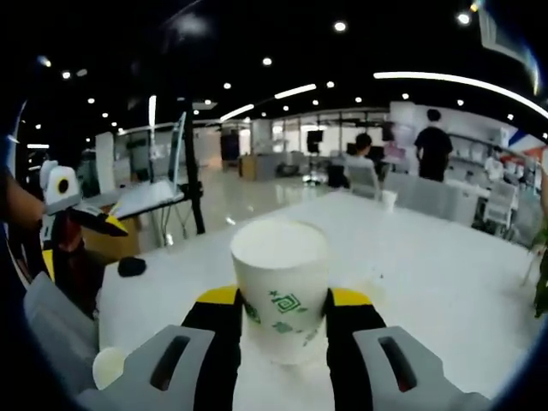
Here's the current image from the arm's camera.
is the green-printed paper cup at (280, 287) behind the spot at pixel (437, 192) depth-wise Nope.
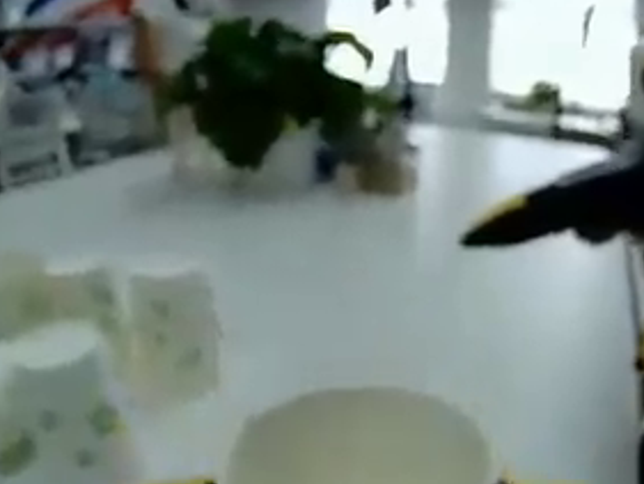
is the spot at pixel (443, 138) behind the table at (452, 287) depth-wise Yep.
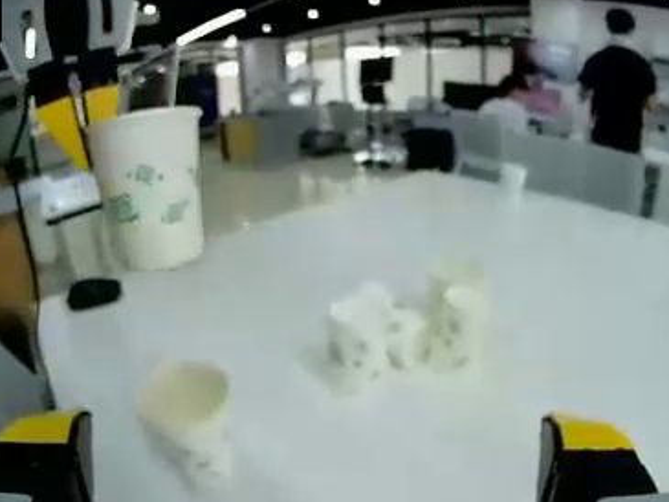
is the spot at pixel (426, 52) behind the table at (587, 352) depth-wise Yep.
